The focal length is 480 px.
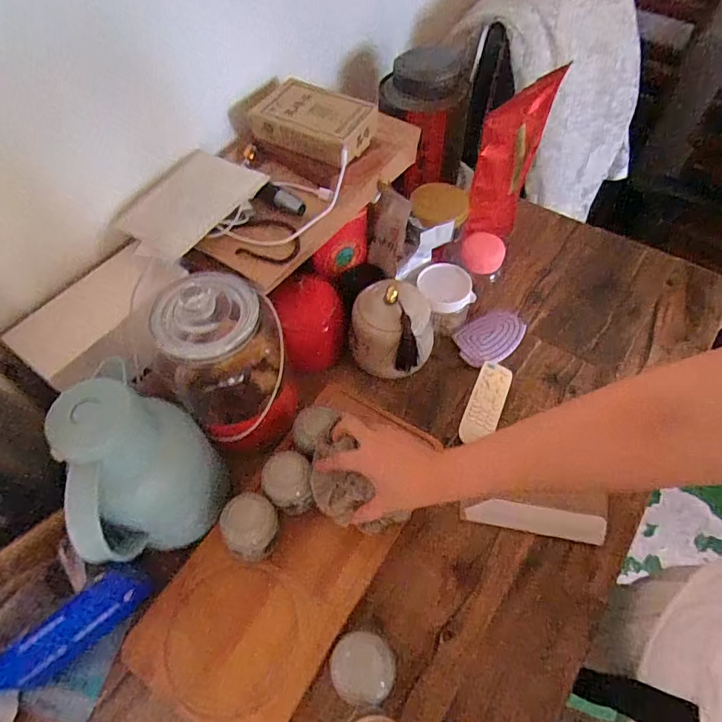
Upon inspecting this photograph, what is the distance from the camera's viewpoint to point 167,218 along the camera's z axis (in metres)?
0.583

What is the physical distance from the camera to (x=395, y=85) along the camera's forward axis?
0.769 meters

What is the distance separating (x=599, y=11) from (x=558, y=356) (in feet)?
2.054

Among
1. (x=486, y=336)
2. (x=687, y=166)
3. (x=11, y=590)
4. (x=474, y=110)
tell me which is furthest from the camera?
(x=687, y=166)

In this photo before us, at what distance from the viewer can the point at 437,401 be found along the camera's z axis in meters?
0.705

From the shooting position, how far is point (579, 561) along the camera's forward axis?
57.6cm

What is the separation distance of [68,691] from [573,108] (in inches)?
46.98

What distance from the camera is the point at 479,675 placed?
0.524 metres

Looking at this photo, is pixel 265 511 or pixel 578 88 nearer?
pixel 265 511

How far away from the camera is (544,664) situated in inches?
20.79

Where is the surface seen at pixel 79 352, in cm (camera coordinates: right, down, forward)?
(-30.9, -0.9, 52.7)

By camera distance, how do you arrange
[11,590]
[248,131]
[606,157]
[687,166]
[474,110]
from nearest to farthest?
[11,590] → [248,131] → [474,110] → [606,157] → [687,166]

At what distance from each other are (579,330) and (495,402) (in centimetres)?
22.3

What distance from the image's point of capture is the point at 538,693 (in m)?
0.513

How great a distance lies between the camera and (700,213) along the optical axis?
1.207 m

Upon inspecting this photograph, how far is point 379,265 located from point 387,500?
1.216 feet

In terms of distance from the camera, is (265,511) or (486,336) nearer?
(265,511)

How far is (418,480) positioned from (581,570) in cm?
25.4

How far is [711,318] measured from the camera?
0.757 m

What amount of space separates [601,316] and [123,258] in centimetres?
71.5

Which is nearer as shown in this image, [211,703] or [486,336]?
[211,703]

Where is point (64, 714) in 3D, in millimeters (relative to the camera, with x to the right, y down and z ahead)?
(-318, 380, 515)

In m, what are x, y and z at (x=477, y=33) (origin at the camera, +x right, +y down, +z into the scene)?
(0.213, -0.599, 0.879)
